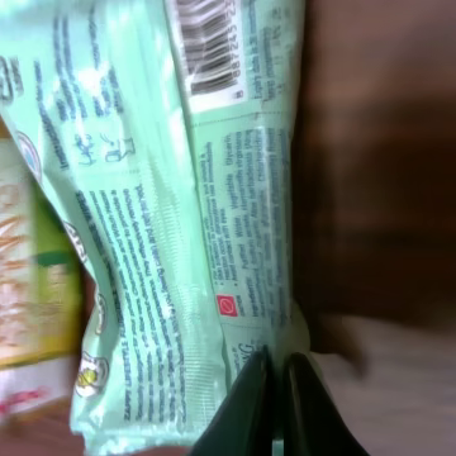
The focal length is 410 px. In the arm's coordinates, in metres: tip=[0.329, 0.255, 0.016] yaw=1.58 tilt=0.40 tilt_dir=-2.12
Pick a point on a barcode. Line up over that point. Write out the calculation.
Barcode: at (209, 20)
Where the gripper would land: (303, 334)
Gap right in the picture ~ -0.016 m
Gap up in the picture ~ 0.078 m
Picture right, in the arm's axes = (cos(yaw), sin(yaw)) = (cos(1.58), sin(1.58)) = (-0.009, 1.000)
Picture up, in the arm's axes = (-sin(yaw), cos(yaw)) = (-1.000, -0.009)
Move = gap right * picture right + gap up * picture up = -0.016 * (-0.009, 1.000) + 0.078 * (-1.000, -0.009) = (-0.078, -0.017) m
Goal = tip + move = (0.329, 0.255) + (-0.078, -0.017) = (0.251, 0.238) m
Distance to move = sqrt((-0.078)**2 + (-0.017)**2) = 0.080 m
Lined up to begin with (within 0.02 m)? 0.080 >= 0.02, so no
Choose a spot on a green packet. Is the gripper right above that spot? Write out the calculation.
Green packet: at (142, 88)
Where the gripper would land: (303, 334)
Gap right in the picture ~ -0.034 m
Gap up in the picture ~ 0.065 m
Picture right, in the arm's axes = (cos(yaw), sin(yaw)) = (cos(1.58), sin(1.58)) = (-0.009, 1.000)
Picture up, in the arm's axes = (-sin(yaw), cos(yaw)) = (-1.000, -0.009)
Move = gap right * picture right + gap up * picture up = -0.034 * (-0.009, 1.000) + 0.065 * (-1.000, -0.009) = (-0.065, -0.035) m
Goal = tip + move = (0.329, 0.255) + (-0.065, -0.035) = (0.264, 0.220) m
Distance to move = sqrt((-0.065)**2 + (-0.035)**2) = 0.074 m
Lined up (within 0.02 m)? 0.074 >= 0.02, so no
